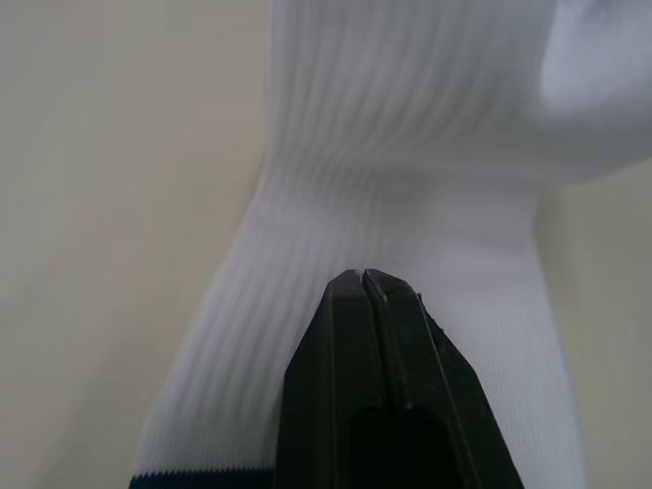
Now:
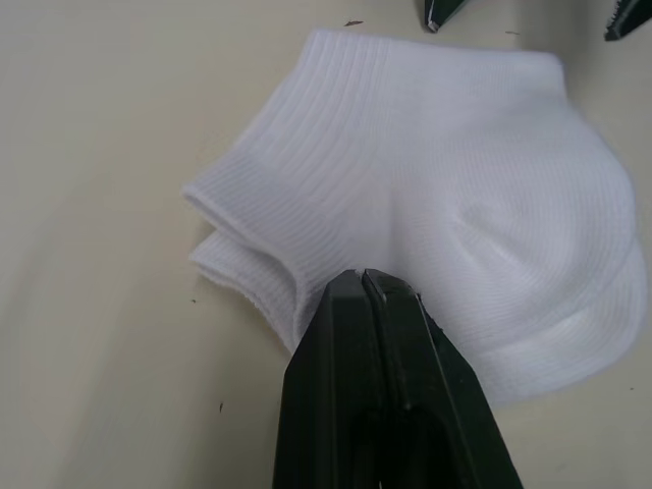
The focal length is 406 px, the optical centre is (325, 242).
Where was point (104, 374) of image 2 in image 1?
out of view
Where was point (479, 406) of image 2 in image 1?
on the gripper
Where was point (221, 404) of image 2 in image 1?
out of view
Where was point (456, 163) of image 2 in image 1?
hidden
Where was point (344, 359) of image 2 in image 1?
on the gripper
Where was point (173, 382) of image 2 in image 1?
out of view
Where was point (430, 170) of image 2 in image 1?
hidden
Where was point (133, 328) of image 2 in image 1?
out of view
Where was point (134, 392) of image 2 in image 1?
out of view
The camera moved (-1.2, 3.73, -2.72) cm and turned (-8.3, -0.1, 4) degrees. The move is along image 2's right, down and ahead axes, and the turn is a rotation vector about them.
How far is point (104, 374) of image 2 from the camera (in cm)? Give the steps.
Match in image 1: out of view, so can't triangulate
Estimated depth ≈ 10.6 cm
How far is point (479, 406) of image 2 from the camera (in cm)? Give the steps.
Match in image 1: it moves with the camera, so can't triangulate
Estimated depth ≈ 6.0 cm
